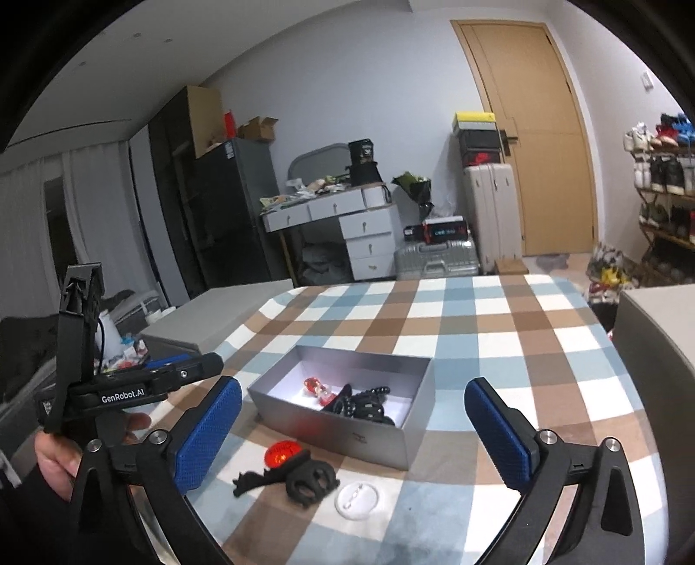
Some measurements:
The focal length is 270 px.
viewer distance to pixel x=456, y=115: 1.3 meters
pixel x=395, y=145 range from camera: 1.8 meters
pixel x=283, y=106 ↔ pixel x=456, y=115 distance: 1.5 meters
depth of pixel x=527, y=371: 0.3 meters
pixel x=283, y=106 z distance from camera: 1.9 meters
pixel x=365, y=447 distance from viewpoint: 0.2 meters
